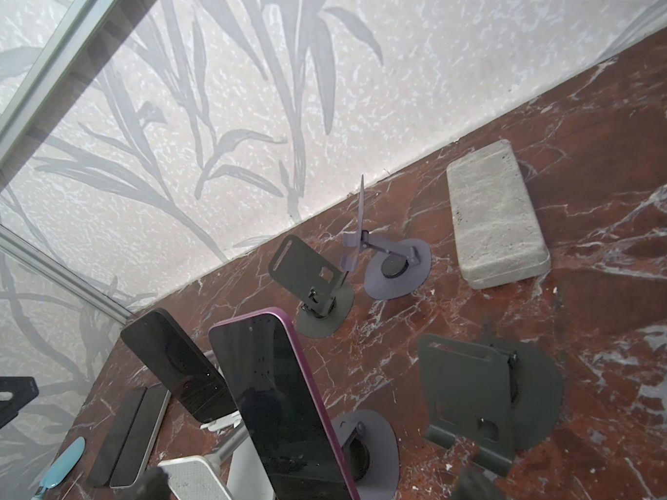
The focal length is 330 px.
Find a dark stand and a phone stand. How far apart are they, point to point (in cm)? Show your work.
Dark stand: at (493, 384), depth ≈ 19.8 cm
Phone stand: at (302, 271), depth ≈ 37.2 cm
Gap across the image ≈ 14.1 cm
Depth gap = 37.2 - 19.8 = 17.4 cm
Distance = √(gap across the image² + depth gap²) = √(14.1² + 17.4²) = 22.4 cm
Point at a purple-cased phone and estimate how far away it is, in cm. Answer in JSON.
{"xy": [272, 311], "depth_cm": 19.9}
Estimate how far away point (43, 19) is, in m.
0.454
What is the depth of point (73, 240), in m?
0.749
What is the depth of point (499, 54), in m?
0.427
